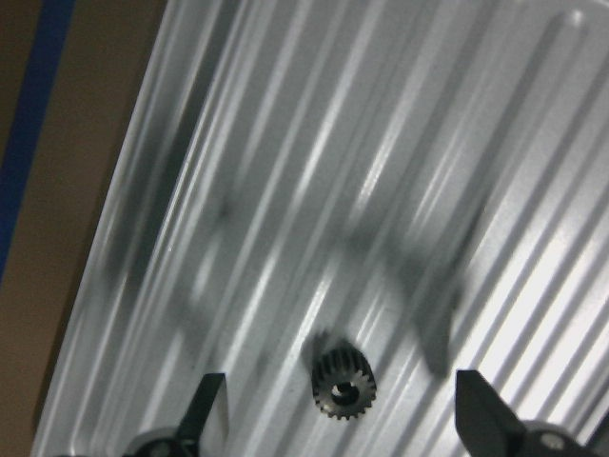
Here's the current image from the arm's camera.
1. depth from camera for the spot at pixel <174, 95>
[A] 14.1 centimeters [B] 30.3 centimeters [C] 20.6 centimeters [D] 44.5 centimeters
A
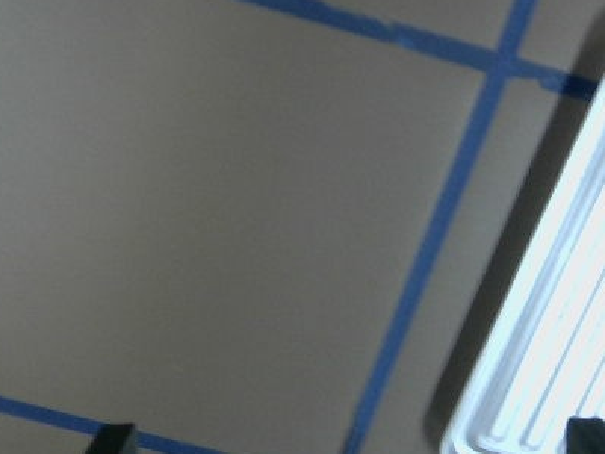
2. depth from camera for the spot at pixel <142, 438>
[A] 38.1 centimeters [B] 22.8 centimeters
A
